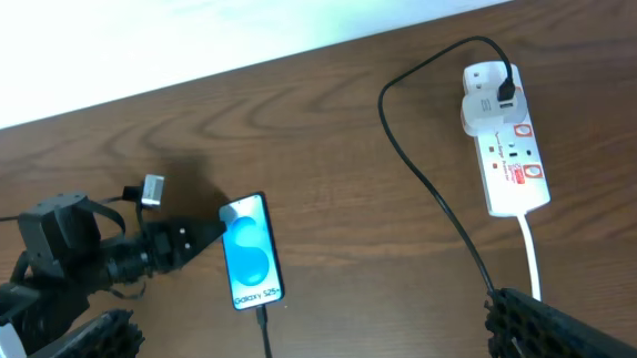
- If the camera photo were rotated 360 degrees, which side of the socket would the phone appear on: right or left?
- left
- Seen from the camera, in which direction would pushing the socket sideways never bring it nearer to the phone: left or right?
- right
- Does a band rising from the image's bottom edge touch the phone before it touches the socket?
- yes
